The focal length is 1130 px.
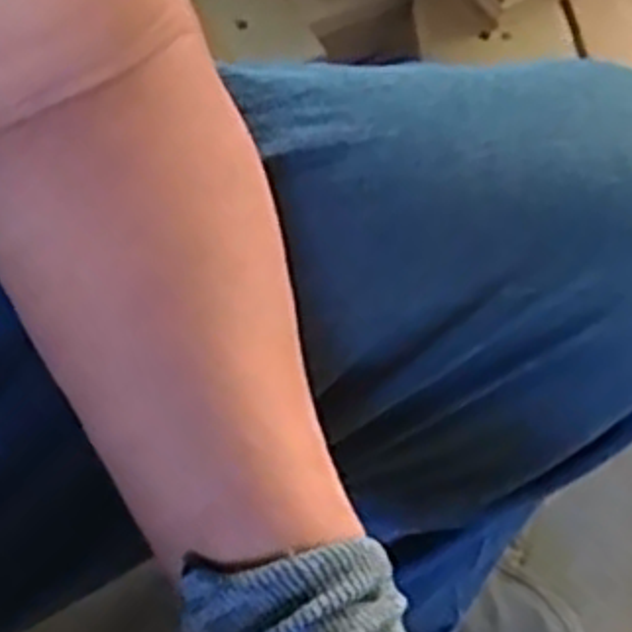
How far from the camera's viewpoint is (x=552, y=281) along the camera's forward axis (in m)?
0.418

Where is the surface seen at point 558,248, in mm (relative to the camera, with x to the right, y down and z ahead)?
(87, -24, 418)

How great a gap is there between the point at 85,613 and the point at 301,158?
51.5 cm

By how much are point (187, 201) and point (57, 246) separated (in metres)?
0.046

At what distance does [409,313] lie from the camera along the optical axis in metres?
0.419

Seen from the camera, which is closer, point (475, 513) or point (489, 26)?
point (475, 513)

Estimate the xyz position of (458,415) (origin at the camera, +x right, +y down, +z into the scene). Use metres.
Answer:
(0.055, 0.039, 0.446)

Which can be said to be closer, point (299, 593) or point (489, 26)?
point (299, 593)

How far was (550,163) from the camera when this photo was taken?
0.423 metres

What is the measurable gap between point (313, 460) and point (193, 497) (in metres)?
0.041

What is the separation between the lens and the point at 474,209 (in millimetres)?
421

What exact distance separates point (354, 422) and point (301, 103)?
0.125 meters

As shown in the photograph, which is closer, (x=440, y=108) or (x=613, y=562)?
(x=440, y=108)

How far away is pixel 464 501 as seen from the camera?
18.93 inches

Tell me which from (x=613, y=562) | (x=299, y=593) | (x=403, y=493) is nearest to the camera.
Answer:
(x=299, y=593)

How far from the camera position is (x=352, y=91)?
1.461 feet

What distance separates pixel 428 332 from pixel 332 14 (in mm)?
379

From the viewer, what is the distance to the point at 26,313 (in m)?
0.389

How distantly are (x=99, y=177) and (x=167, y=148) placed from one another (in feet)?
0.081

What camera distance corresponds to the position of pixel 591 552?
880 millimetres

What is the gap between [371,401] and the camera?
1.416ft

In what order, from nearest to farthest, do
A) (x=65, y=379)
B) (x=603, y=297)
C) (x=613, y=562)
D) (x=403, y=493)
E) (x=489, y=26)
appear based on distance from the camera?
(x=65, y=379)
(x=603, y=297)
(x=403, y=493)
(x=489, y=26)
(x=613, y=562)

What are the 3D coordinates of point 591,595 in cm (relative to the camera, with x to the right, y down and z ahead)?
(20.4, 20.9, 86.2)
